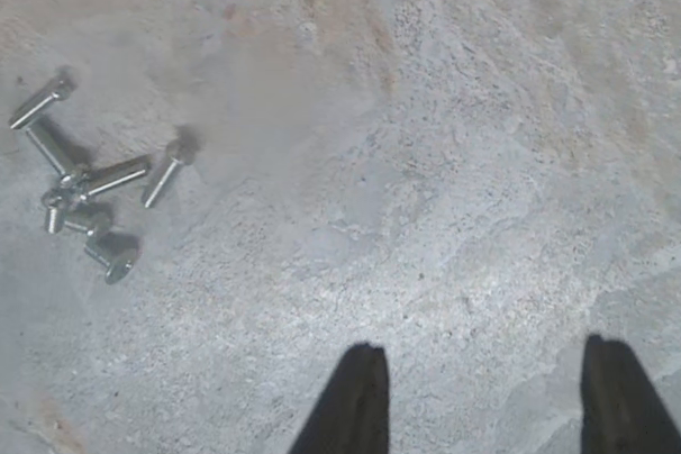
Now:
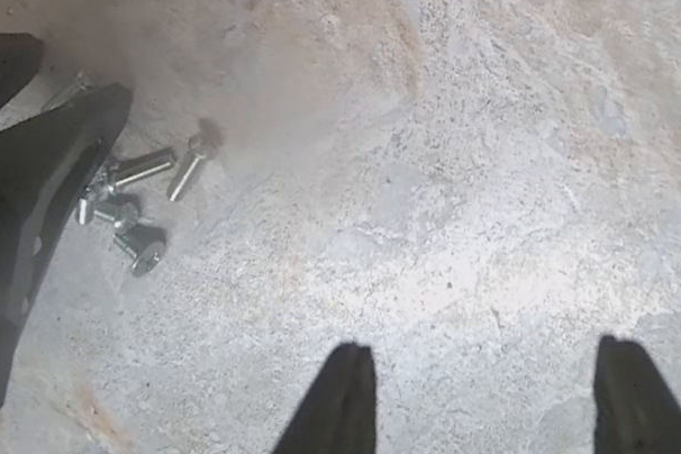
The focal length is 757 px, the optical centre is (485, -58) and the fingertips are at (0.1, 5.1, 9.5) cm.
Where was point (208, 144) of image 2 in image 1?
[184, 150]
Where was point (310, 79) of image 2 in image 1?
[288, 84]
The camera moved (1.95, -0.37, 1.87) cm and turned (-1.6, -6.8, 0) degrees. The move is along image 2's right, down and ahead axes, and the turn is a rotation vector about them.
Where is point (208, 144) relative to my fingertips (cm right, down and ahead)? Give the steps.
In image 1: (184, 150)
Lens distortion: small
Without the rotation = (184, 150) rotated by (1.6, 6.8, 0) degrees = (286, 120)
Parallax in x = 286 - 208 = 78 px
Pixels from centre = 286 - 485 = -199 px
Depth = (focal length * move right - pixels from centre * move ahead) / parallax = (757 * 1.95 - (-199) * 1.87) / 78 = (1476.15 - (-372.13)) / 78 = 1848.28 / 78 = 23.7 cm
Right of the camera: about -8.7 cm
Down from the camera: about 5.9 cm
From the fingertips = (right, down, depth) - fingertips = (-8.7, 5.9, 23.7) - (0.1, 5.1, 9.5) = (-8.8, 0.8, 14.2) cm
Between the fingers? no
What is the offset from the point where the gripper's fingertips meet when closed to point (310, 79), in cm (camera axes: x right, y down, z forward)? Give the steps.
In image 1: (288, 84)
Lens distortion: small
Without the rotation = (288, 84) rotated by (1.6, 6.8, 0) degrees = (382, 59)
Parallax in x = 382 - 310 = 72 px
Pixels from centre = 382 - 485 = -103 px
Depth = (focal length * move right - pixels from centre * move ahead) / parallax = (757 * 1.95 - (-103) * 1.87) / 72 = (1476.15 - (-192.61)) / 72 = 1668.76 / 72 = 23.2 cm
Right of the camera: about -5.4 cm
Down from the camera: about 3.9 cm
From the fingertips = (right, down, depth) - fingertips = (-5.4, 3.9, 23.2) - (0.1, 5.1, 9.5) = (-5.5, -1.2, 13.7) cm
Between the fingers? no
